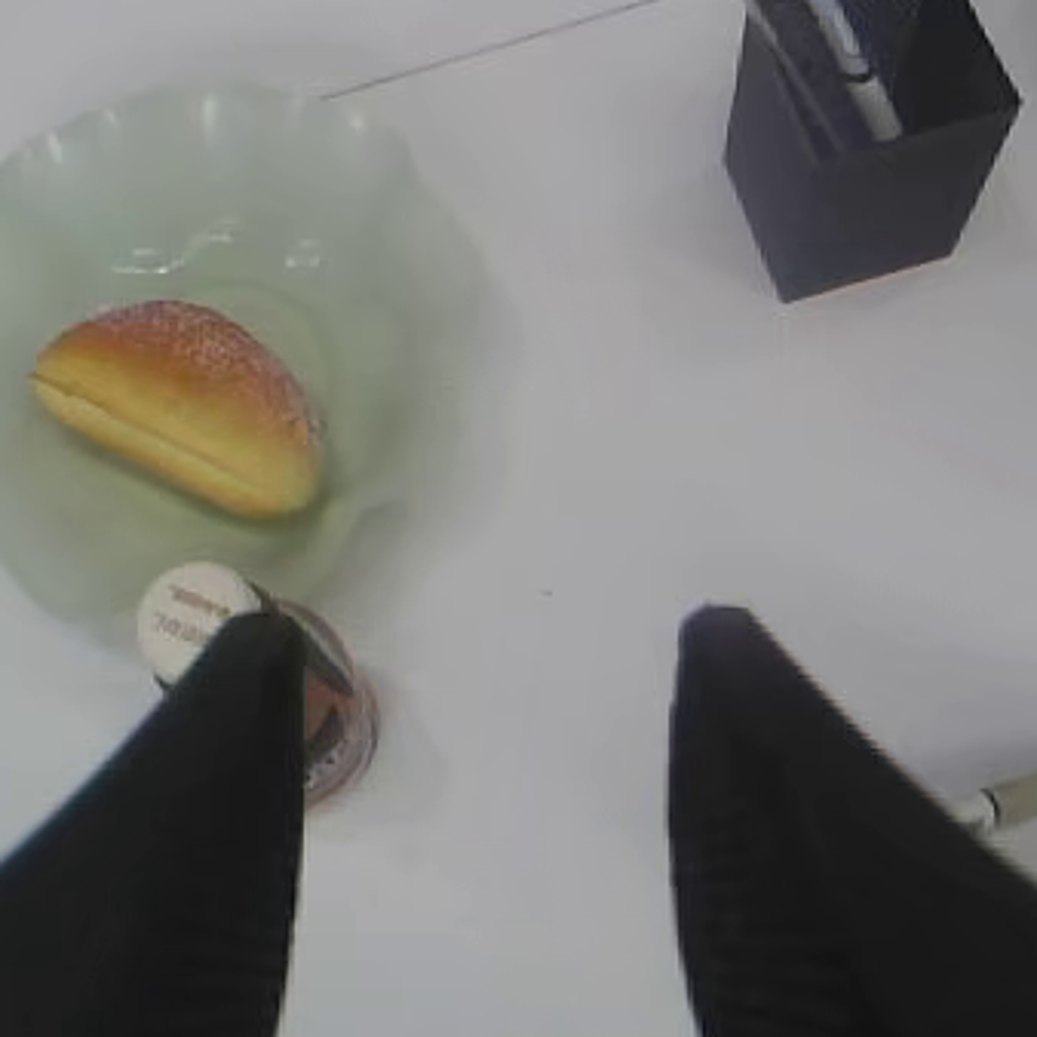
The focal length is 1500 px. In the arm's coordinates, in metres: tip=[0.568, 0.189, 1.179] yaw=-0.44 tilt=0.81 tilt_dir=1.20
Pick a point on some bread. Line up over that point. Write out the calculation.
Bread: at (158, 378)
Spot straight below the gripper: (558, 964)
Offset right in the image: about -0.136 m
Offset up in the image: about 0.187 m
Image right, in the arm's axes = (cos(yaw), sin(yaw)) = (cos(-0.44), sin(-0.44)) = (0.905, -0.426)
Image up, in the arm's axes = (-sin(yaw), cos(yaw)) = (0.426, 0.905)
Move = offset right * image right + offset up * image up = -0.136 * (0.905, -0.426) + 0.187 * (0.426, 0.905) = (-0.043, 0.227) m
Goal = tip + move = (0.568, 0.189) + (-0.043, 0.227) = (0.525, 0.416) m
Length of the move = sqrt((-0.043)^2 + 0.227^2) = 0.231 m
Lined up already (within 0.02 m)? 0.231 >= 0.02, so no
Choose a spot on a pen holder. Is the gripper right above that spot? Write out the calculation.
Pen holder: at (839, 204)
Spot straight below the gripper: (558, 964)
Offset right in the image: about 0.104 m
Offset up in the image: about 0.241 m
Image right, in the arm's axes = (cos(yaw), sin(yaw)) = (cos(-0.44), sin(-0.44)) = (0.905, -0.426)
Image up, in the arm's axes = (-sin(yaw), cos(yaw)) = (0.426, 0.905)
Move = offset right * image right + offset up * image up = 0.104 * (0.905, -0.426) + 0.241 * (0.426, 0.905) = (0.197, 0.174) m
Goal = tip + move = (0.568, 0.189) + (0.197, 0.174) = (0.765, 0.363) m
Length of the move = sqrt(0.197^2 + 0.174^2) = 0.263 m
Lined up (within 0.02 m)? 0.263 >= 0.02, so no
